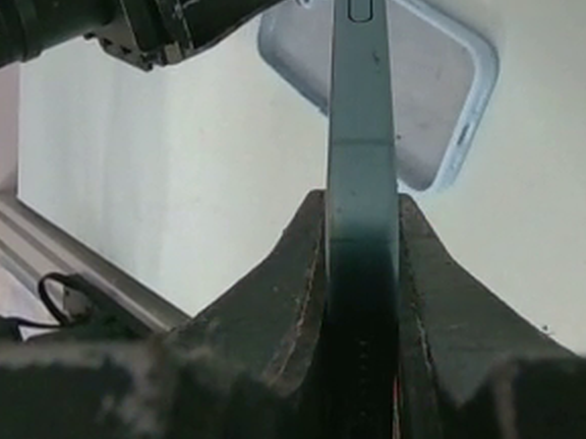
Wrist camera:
* **less depth (the spot at pixel x=251, y=326 vs the spot at pixel x=261, y=116):** spot at pixel x=251, y=326
* **real distance the spot at pixel x=241, y=352 to the spot at pixel x=261, y=116 (centimeters):** 38
* **the spot at pixel x=241, y=352 camera depth (centimeters):** 8
* **depth of the spot at pixel x=580, y=80 (centimeters):** 29
* **Distance (the spot at pixel x=165, y=269, the spot at pixel x=198, y=305) (centimeters):** 4
* **farther one between the spot at pixel x=548, y=214 and the spot at pixel x=165, y=269:** spot at pixel x=165, y=269
* **the spot at pixel x=198, y=305 camera distance (centimeters):** 53
